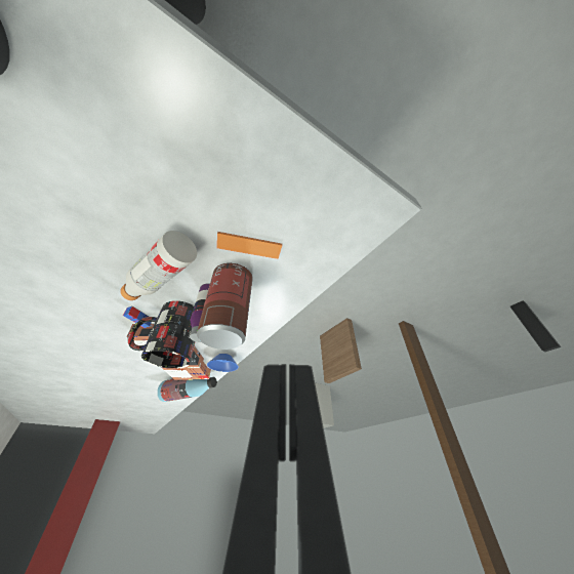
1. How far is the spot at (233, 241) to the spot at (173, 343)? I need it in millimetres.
around 210 mm
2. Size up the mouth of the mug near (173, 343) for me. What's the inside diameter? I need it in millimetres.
around 72 mm
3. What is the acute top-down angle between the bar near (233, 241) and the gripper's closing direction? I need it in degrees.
around 14 degrees
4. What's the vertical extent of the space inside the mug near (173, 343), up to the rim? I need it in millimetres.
around 99 mm
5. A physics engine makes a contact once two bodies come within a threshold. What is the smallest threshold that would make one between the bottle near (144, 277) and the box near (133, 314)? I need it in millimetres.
around 81 mm
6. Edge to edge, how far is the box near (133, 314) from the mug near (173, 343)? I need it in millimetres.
around 20 mm
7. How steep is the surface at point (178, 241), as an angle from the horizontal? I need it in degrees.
around 90 degrees
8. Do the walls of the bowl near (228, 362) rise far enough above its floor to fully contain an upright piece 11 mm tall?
yes
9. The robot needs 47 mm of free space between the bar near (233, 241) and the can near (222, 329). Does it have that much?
no
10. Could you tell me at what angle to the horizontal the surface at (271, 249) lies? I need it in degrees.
around 1 degree
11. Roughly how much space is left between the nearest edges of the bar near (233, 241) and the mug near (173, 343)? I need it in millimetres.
around 168 mm
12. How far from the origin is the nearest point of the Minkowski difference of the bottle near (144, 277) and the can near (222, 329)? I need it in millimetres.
around 41 mm
